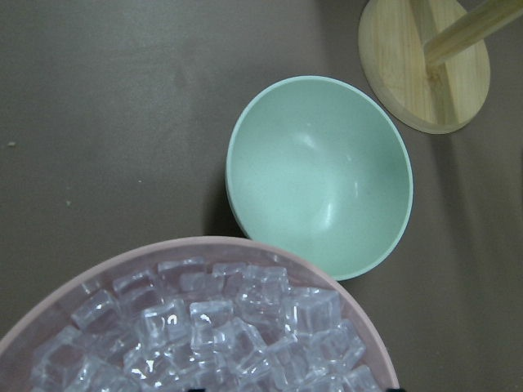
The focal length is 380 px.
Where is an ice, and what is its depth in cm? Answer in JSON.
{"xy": [338, 345], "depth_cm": 19.9}
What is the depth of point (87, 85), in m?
0.259
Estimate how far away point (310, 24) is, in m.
0.329
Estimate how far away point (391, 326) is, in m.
0.309
